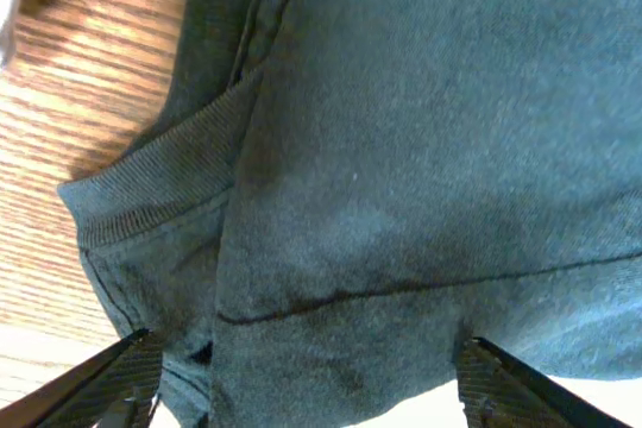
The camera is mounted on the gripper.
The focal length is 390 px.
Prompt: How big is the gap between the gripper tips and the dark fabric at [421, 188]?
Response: 4.9 centimetres.

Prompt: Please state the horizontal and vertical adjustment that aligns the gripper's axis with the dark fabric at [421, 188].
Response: Right: 2.7 centimetres, then up: 3.7 centimetres.

